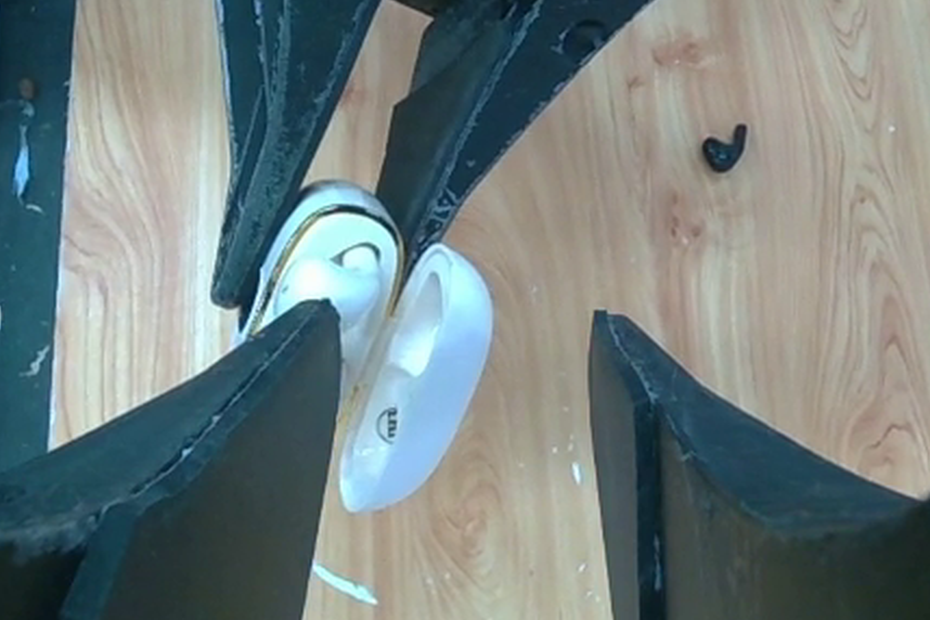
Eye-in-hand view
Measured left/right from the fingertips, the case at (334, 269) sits 2 centimetres left.
